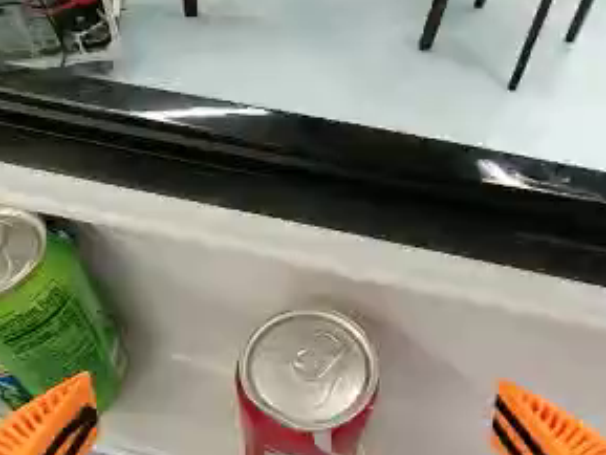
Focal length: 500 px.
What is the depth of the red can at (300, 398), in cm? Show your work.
Physical span ≈ 5.0 cm
Edges: (238, 383), (368, 416)
Span in the image = √((368 - 238)² + (416 - 383)²) = 134 px
Distance = focal length · physical span / span in the image = 500 · 5.0 / 134 = 18.7 cm
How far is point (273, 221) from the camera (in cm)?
18.3
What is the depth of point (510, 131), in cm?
150.8
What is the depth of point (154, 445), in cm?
26.2
